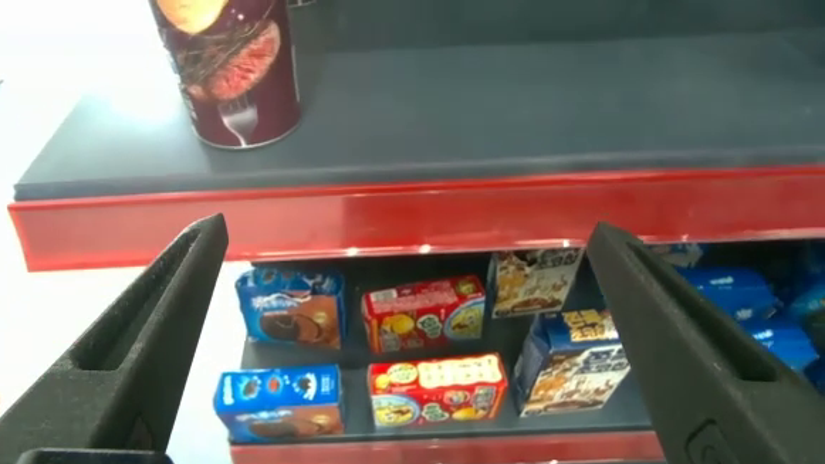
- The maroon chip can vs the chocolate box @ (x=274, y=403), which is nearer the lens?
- The maroon chip can
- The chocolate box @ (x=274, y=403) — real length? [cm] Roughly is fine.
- 13 cm
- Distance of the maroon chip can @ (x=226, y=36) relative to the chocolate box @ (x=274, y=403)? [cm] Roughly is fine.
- 38 cm
